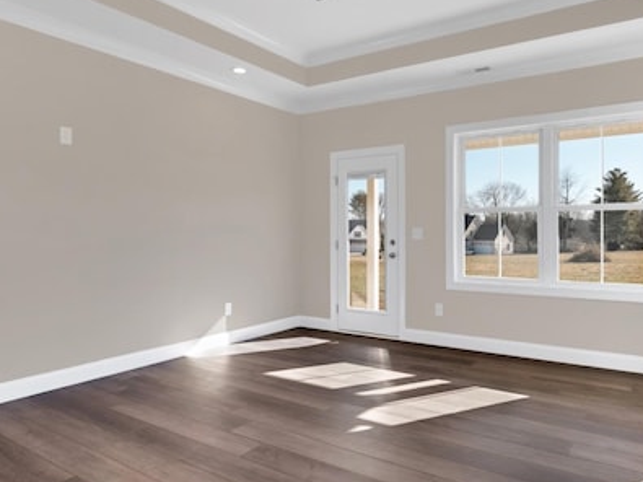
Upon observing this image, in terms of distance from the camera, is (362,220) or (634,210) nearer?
(634,210)

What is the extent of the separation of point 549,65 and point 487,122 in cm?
72

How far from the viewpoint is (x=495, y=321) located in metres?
4.55

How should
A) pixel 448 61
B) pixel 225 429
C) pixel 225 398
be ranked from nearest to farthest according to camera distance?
pixel 225 429
pixel 225 398
pixel 448 61

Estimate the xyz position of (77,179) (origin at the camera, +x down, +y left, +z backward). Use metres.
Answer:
(-0.48, 1.91, -3.90)

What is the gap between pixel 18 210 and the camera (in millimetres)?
3567

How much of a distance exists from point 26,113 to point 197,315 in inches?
87.6

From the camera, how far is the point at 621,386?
11.5 ft

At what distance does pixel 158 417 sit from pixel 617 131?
428 centimetres

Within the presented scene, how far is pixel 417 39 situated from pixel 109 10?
8.37 ft

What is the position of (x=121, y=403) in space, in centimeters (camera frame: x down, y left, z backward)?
(113, 139, -341)

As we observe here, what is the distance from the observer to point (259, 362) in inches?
173

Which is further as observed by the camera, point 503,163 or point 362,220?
point 362,220

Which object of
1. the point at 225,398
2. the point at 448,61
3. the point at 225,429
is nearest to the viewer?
the point at 225,429

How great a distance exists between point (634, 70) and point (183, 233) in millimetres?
4237

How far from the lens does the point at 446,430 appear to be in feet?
9.19

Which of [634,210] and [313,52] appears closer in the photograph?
[634,210]

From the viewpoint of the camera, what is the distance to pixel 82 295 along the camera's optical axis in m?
3.91

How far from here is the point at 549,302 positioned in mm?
4254

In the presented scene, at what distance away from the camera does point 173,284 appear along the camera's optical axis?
4.58m

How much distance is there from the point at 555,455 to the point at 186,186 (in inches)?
149

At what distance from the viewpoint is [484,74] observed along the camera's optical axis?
14.9 ft

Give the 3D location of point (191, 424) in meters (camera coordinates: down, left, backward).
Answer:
(1.14, 0.80, -3.01)
